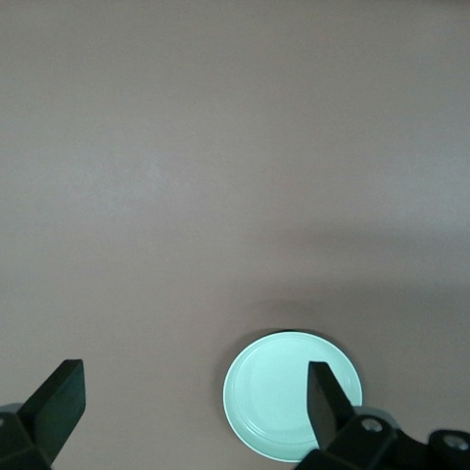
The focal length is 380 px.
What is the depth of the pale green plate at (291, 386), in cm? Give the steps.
Physical size ~ 18.7 cm
Edge pixels: (239, 438), (334, 346)
Size in pixels = sqrt((334 - 239)**2 + (438 - 346)**2) = 132 px
Depth = focal length * physical size / size in pixels = 380 * 18.7 / 132 = 53.8 cm
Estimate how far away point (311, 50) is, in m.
0.509
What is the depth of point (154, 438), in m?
0.567
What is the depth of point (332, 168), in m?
0.519
